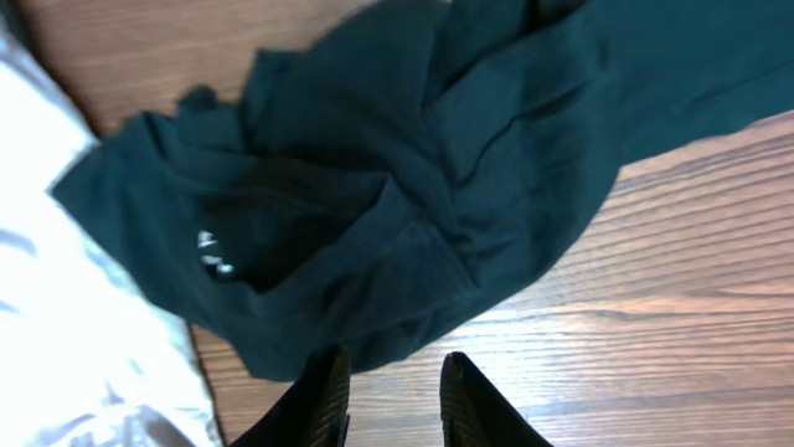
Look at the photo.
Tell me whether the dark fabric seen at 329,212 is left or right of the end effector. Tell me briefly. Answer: Easy: left.
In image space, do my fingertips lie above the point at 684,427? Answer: Yes.
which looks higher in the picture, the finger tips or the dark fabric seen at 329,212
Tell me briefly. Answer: The dark fabric seen at 329,212 is higher in the picture.
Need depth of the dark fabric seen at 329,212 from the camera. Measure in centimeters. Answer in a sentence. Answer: It's roughly 21.7 cm from the lens.
